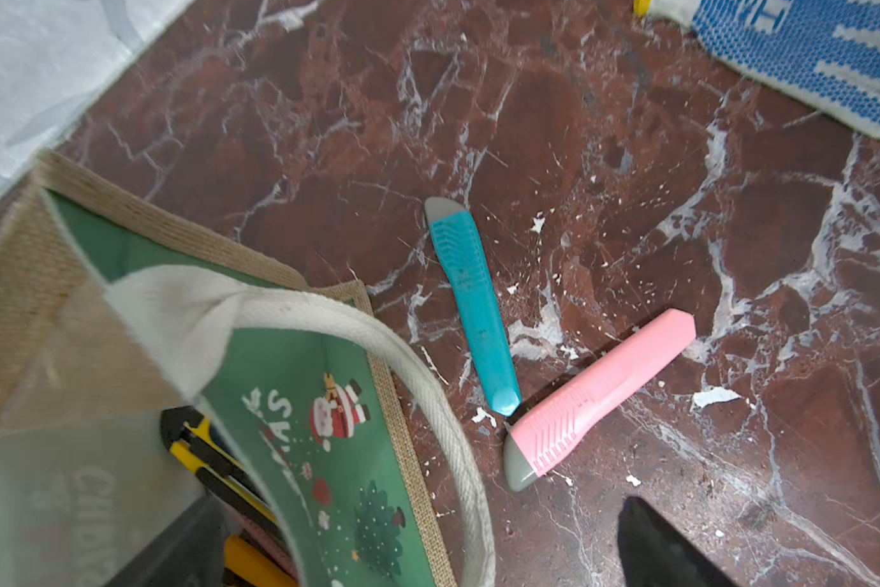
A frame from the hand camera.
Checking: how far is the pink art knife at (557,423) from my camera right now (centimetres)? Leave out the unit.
28.4

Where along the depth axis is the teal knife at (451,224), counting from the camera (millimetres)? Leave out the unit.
322

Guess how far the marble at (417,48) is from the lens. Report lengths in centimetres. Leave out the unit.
37.1

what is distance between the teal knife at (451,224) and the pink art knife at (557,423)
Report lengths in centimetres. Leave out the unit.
15.0

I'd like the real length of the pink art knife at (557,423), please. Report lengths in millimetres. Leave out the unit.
155

